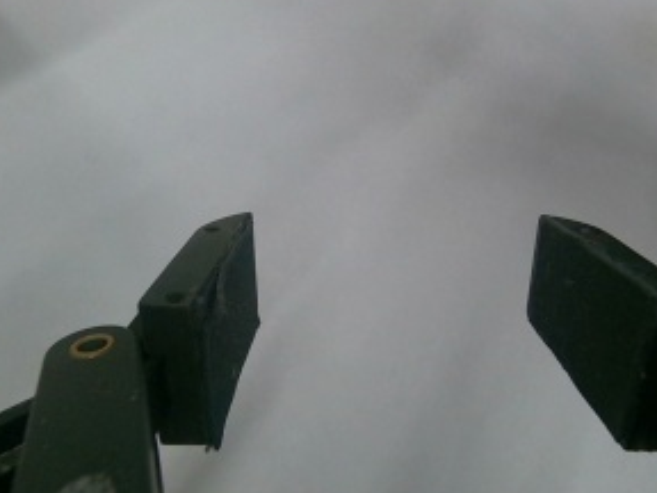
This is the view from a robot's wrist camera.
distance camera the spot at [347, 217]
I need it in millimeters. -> 193 mm or so.
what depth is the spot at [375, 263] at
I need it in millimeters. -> 188 mm, roughly.
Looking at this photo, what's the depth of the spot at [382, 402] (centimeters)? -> I'd say 16.6 cm.
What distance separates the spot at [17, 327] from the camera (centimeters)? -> 14.3 cm.
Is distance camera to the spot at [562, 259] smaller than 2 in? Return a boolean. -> false
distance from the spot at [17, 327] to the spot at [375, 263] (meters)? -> ~0.117 m
